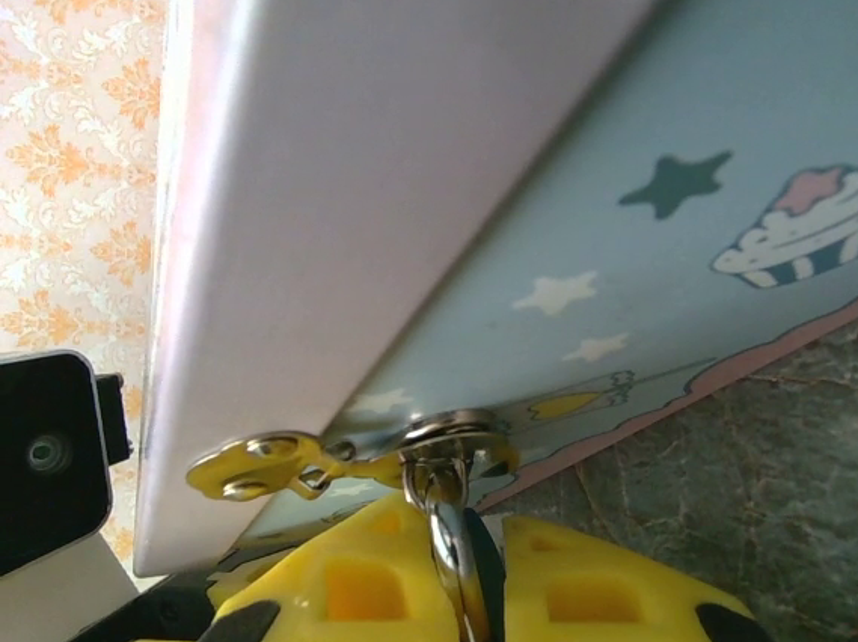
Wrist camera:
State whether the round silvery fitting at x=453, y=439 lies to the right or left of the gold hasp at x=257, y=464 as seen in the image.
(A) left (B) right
(B) right
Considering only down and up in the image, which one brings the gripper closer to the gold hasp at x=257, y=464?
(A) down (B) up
(B) up
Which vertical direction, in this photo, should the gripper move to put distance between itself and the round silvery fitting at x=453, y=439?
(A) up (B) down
(B) down
